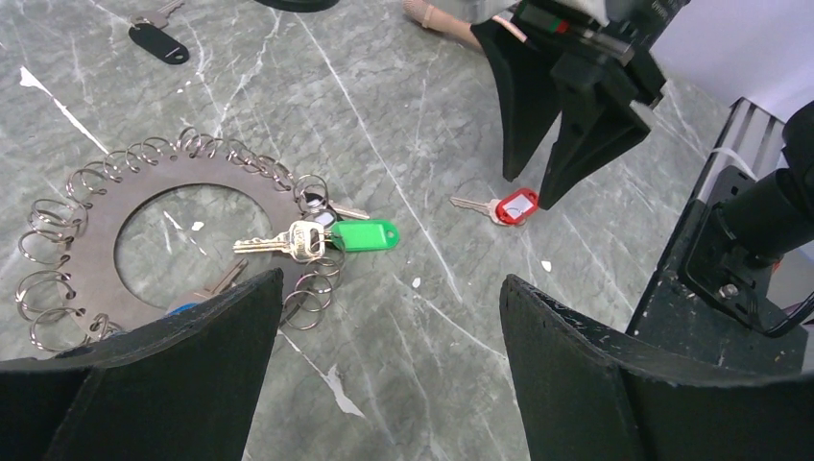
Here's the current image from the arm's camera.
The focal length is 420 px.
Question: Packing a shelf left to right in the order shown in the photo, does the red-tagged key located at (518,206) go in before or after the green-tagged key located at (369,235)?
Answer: after

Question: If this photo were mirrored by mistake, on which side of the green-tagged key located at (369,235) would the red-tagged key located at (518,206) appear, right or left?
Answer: left

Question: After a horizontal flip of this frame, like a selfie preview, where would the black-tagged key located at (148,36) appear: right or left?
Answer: right

